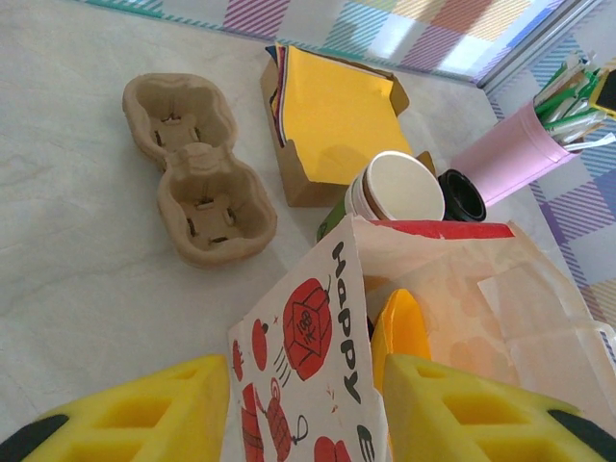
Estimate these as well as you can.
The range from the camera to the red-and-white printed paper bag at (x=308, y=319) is 8.1in.
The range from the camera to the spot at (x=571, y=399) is 8.0in.
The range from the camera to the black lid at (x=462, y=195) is 22.4in.
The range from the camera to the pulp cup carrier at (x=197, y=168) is 14.5in.
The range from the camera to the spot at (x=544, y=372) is 8.5in.
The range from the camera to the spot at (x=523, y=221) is 26.4in.
